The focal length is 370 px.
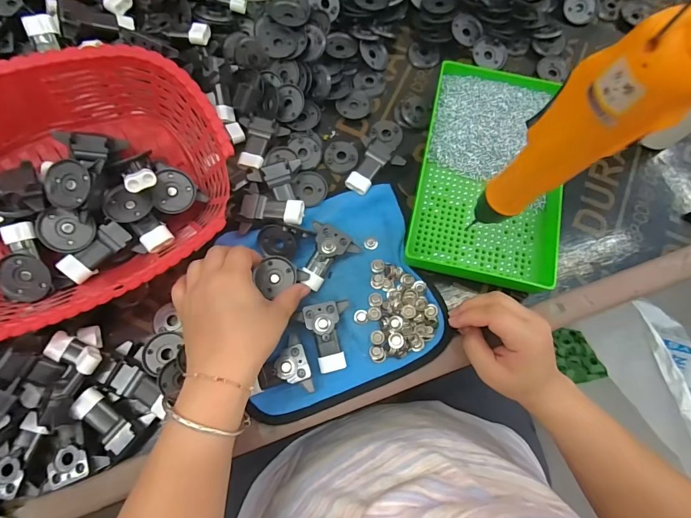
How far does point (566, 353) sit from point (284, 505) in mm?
937

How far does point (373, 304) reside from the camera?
378mm

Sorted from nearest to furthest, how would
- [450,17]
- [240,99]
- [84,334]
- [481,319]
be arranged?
1. [481,319]
2. [84,334]
3. [240,99]
4. [450,17]

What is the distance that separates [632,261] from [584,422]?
0.636 ft

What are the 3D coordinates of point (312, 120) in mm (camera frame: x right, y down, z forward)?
(-39, -164, 441)

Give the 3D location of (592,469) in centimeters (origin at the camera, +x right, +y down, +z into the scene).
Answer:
(21.6, 18.5, 31.8)

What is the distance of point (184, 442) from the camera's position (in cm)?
25.8

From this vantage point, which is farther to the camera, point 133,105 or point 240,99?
point 240,99

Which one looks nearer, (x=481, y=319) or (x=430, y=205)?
(x=481, y=319)

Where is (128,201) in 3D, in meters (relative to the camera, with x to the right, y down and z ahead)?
(-0.201, -0.053, 0.346)

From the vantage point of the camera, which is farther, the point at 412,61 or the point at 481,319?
the point at 412,61

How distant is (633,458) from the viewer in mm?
308

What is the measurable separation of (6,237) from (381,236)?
339mm

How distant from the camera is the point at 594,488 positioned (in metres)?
0.321

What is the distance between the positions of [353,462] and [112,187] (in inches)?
13.31

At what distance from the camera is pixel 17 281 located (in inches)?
12.75

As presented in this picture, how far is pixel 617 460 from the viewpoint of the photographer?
310 millimetres

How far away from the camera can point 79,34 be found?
37.3 centimetres

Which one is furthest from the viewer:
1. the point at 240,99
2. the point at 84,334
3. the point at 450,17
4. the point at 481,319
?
the point at 450,17

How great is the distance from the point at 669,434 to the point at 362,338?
535 mm

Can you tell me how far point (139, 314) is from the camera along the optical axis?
1.250ft

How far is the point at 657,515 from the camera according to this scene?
0.293 m

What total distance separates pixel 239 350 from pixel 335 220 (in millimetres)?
177
